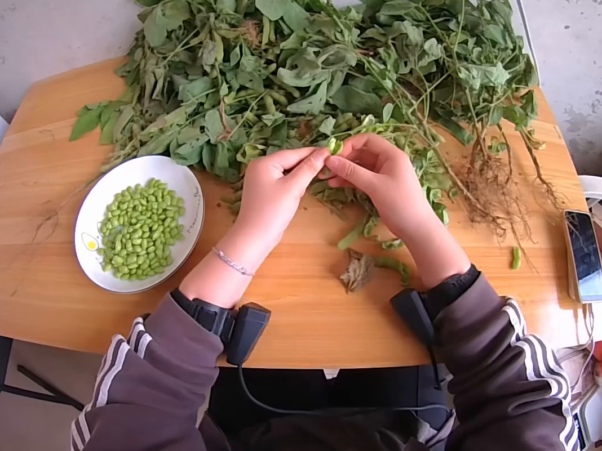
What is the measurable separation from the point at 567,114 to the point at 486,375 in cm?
84.2

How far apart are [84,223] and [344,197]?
37.1 centimetres

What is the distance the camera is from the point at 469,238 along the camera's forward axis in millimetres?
447

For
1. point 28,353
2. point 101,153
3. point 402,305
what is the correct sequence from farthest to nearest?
point 28,353
point 101,153
point 402,305

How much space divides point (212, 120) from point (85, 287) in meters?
0.30

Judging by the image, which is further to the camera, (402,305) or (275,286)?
(275,286)

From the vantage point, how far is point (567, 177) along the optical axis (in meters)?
0.49

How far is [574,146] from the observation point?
0.85 metres

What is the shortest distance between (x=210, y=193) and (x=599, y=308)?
1.994 ft

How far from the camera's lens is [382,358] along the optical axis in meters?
0.39

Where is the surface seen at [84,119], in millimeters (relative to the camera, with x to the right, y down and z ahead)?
(-405, -209, 540)

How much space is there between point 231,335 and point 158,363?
0.281 feet

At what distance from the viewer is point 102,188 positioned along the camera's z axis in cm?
45.7

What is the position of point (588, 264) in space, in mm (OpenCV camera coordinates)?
(443, 48, 396)

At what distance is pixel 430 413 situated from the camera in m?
0.47

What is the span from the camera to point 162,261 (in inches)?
16.57

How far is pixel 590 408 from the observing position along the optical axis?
552 millimetres

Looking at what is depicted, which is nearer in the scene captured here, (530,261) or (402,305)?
(402,305)

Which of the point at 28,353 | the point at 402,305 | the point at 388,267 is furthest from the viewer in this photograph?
the point at 28,353

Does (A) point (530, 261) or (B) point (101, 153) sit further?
(B) point (101, 153)

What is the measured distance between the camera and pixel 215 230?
1.504 feet

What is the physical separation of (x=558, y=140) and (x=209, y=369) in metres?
0.71

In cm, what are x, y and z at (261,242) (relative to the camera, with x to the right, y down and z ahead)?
(-4.2, 1.8, 36.2)
